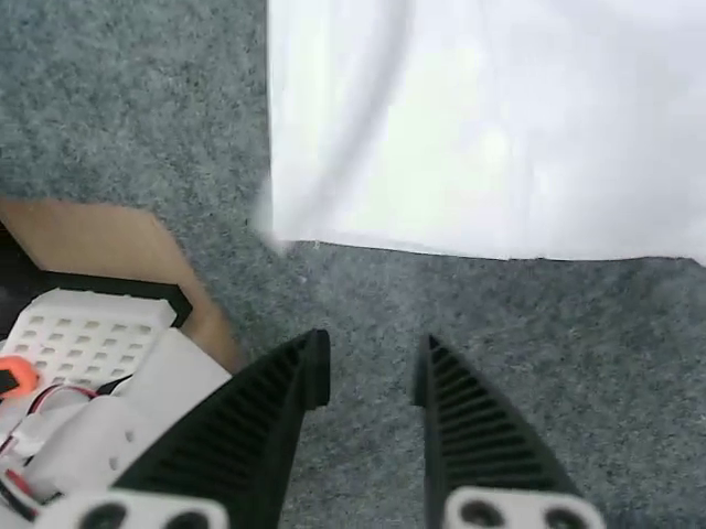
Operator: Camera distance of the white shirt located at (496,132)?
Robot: about 0.188 m
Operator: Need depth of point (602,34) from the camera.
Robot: about 0.173 m
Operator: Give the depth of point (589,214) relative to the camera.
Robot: about 0.201 m
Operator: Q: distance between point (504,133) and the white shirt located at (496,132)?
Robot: about 0.003 m
